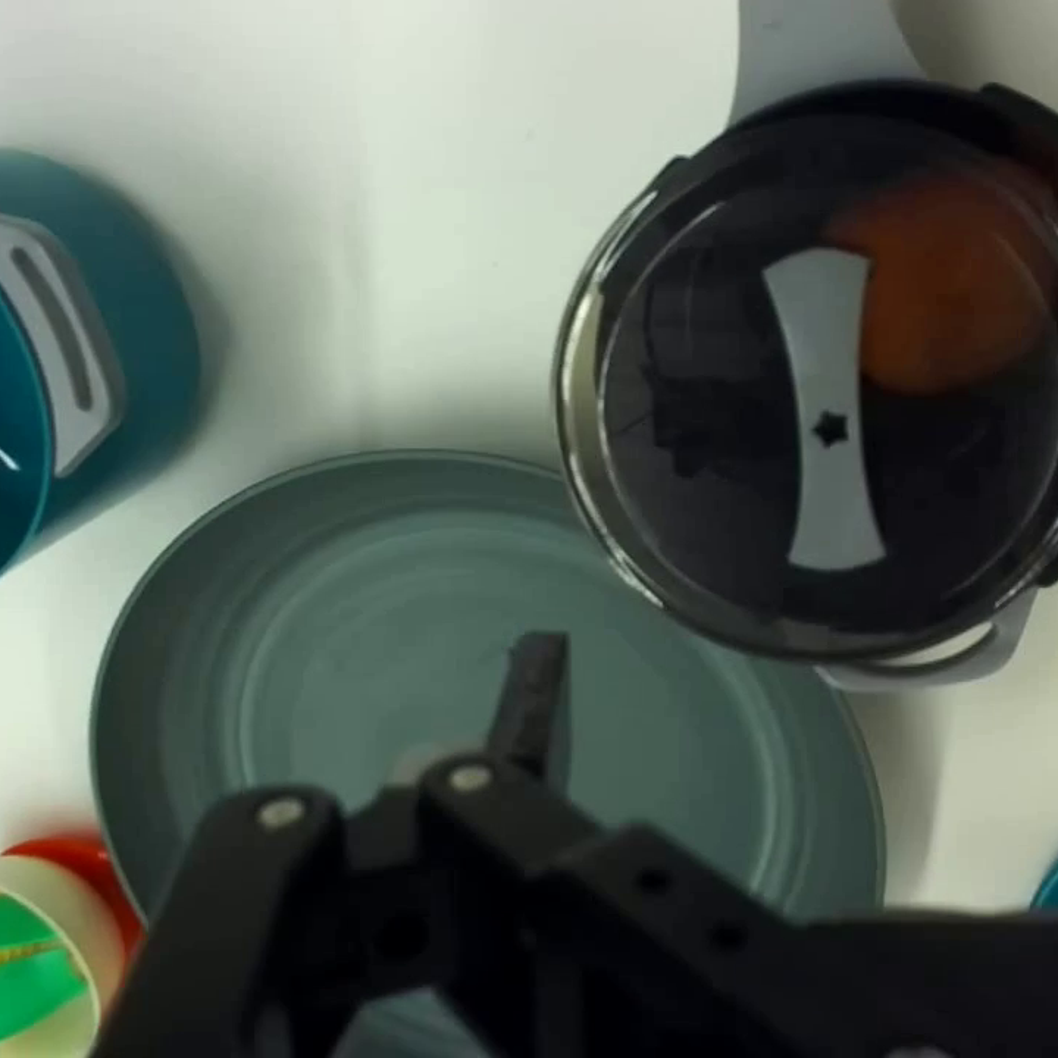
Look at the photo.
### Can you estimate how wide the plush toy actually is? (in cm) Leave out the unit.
3.6

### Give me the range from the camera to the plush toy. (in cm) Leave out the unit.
21.0

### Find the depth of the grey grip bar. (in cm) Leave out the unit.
21.6

